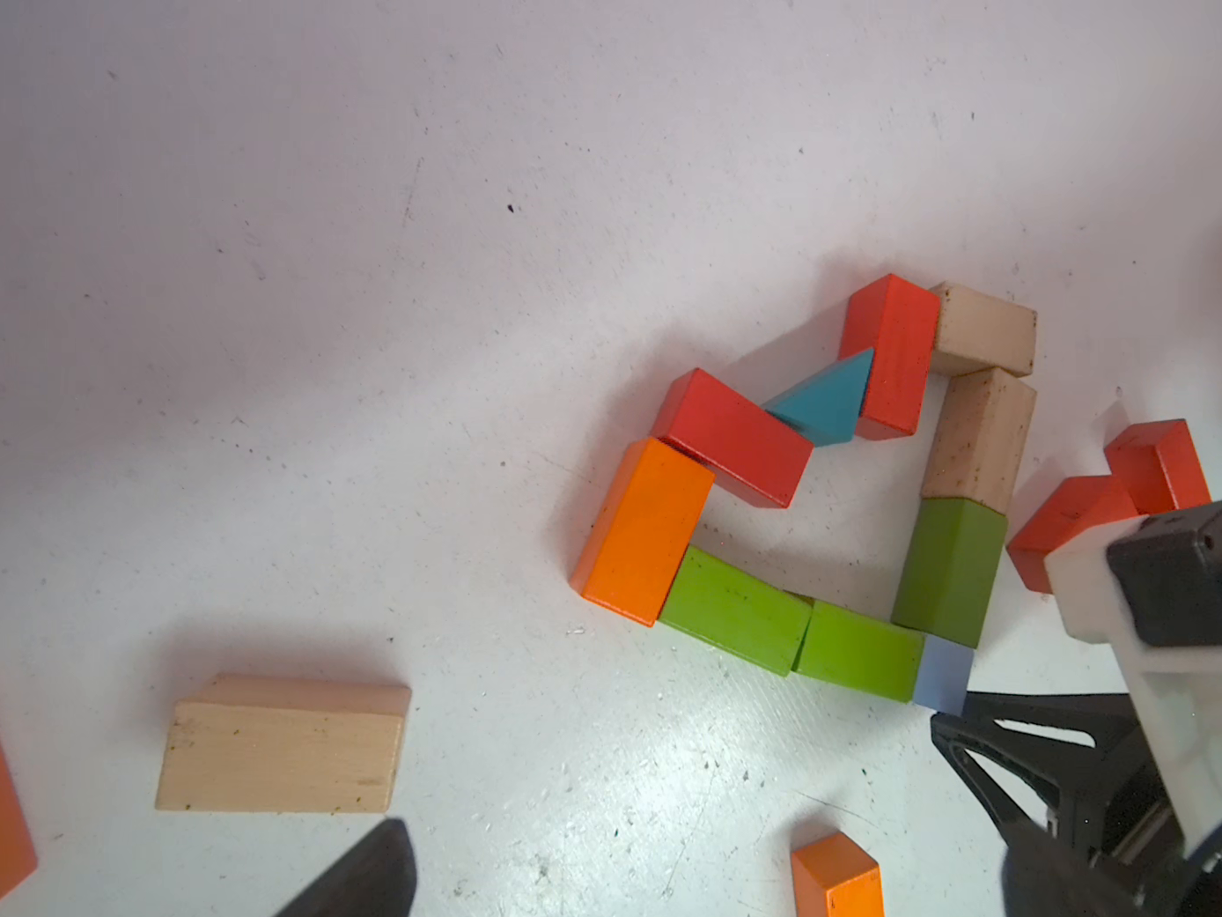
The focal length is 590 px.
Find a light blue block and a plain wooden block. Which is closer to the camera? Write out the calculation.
Light blue block: at (821, 405), depth ~ 23.8 cm
Plain wooden block: at (269, 743), depth ~ 17.3 cm
Comparison: 17.3 < 23.8
Closer to the camera: plain wooden block
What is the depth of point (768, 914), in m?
0.27
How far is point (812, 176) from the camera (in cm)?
26.7
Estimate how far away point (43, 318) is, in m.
0.17
